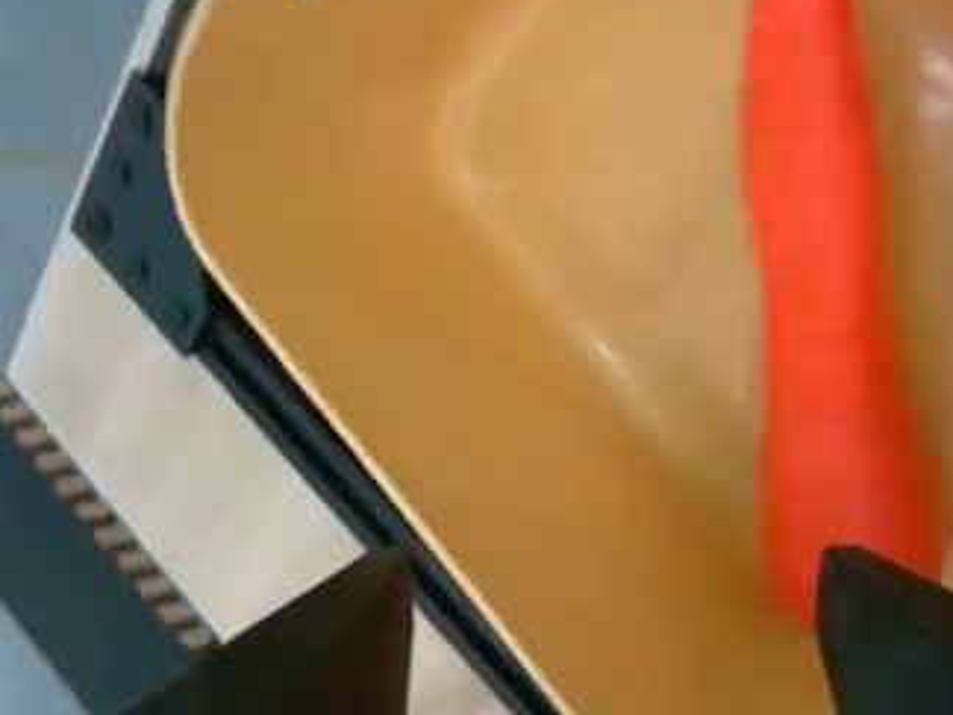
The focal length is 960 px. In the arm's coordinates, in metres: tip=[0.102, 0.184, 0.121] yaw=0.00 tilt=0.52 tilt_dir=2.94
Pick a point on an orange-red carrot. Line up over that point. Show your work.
Orange-red carrot: at (827, 275)
Going straight down, the gripper lands at: (827, 415)
Error right in the image ≈ -0.001 m
Error up in the image ≈ 0.029 m
Image right, in the arm's axes = (cos(yaw), sin(yaw)) = (cos(0.00), sin(0.00)) = (1.000, 0.000)
Image up, in the arm's axes = (-sin(yaw), cos(yaw)) = (0.000, 1.000)
Move = error right × image right + error up × image up = -0.001 × (1.000, 0.000) + 0.029 × (0.000, 1.000) = (-0.001, 0.029) m
New position = tip + move = (0.102, 0.184) + (-0.001, 0.029) = (0.101, 0.213) m
Length of the move = √((-0.001)² + 0.029²) = 0.029 m
Lined up before the move (within 0.02 m)? 0.029 ≥ 0.02, so no
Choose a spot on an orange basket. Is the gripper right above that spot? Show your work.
Orange basket: at (548, 216)
Going straight down, the gripper lands at: (827, 415)
Error right in the image ≈ -0.078 m
Error up in the image ≈ 0.039 m
Image right, in the arm's axes = (cos(yaw), sin(yaw)) = (cos(0.00), sin(0.00)) = (1.000, 0.000)
Image up, in the arm's axes = (-sin(yaw), cos(yaw)) = (0.000, 1.000)
Move = error right × image right + error up × image up = -0.078 × (1.000, 0.000) + 0.039 × (0.000, 1.000) = (-0.078, 0.039) m
New position = tip + move = (0.102, 0.184) + (-0.078, 0.039) = (0.024, 0.223) m
Length of the move = √((-0.078)² + 0.039²) = 0.087 m
Lined up (within 0.02 m)? 0.087 ≥ 0.02, so no
